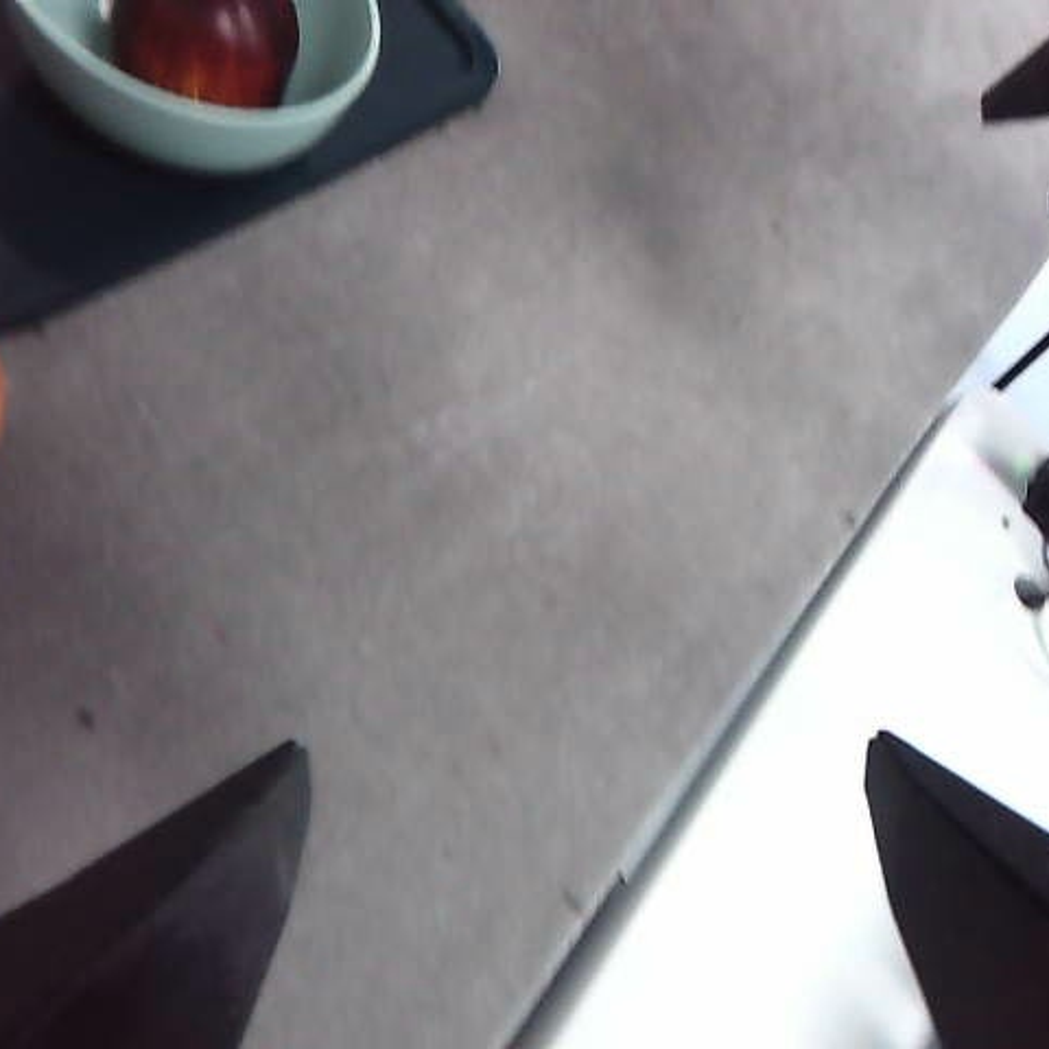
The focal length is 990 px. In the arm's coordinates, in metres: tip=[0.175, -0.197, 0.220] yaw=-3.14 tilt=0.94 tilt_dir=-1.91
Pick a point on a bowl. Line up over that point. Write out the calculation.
Bowl: at (258, 136)
Going straight down, the gripper lands at: (302, 949)
Gap right in the image ≈ -0.058 m
Gap up in the image ≈ 0.232 m
Image right, in the arm's axes = (cos(yaw), sin(yaw)) = (cos(-3.14), sin(-3.14)) = (-1.000, -0.002)
Image up, in the arm's axes = (-sin(yaw), cos(yaw)) = (0.002, -1.000)
Move = gap right * image right + gap up * image up = -0.058 * (-1.000, -0.002) + 0.232 * (0.002, -1.000) = (0.058, -0.232) m
New position = tip + move = (0.175, -0.197) + (0.058, -0.232) = (0.233, -0.429) m
Distance to move = sqrt(0.058^2 + (-0.232)^2) = 0.239 m
Already lined up (within 0.02 m)? 0.239 >= 0.02, so no
